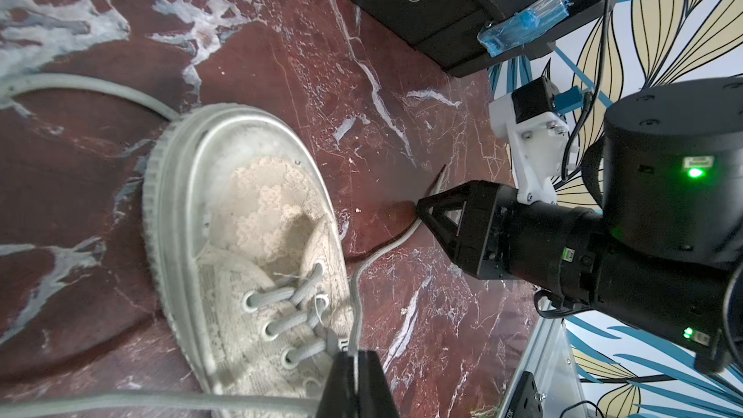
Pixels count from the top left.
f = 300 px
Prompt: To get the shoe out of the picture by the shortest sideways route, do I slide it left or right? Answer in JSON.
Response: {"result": "left"}

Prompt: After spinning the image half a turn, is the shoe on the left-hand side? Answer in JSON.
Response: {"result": "no"}

